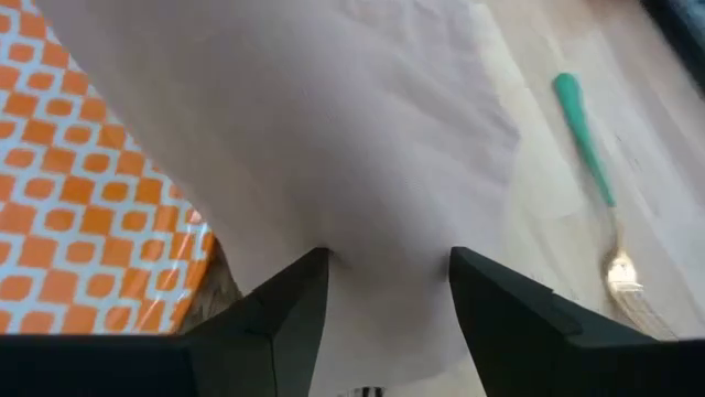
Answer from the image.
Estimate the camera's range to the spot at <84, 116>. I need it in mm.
It's roughly 162 mm from the lens.

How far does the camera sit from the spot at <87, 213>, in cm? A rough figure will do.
The camera is 15 cm from the spot at <87, 213>.

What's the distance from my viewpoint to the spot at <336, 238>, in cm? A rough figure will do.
I'd estimate 11 cm.

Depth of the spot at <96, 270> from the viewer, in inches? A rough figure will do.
Its depth is about 6 in.

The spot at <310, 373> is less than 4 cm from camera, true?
No.

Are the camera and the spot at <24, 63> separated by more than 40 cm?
No.

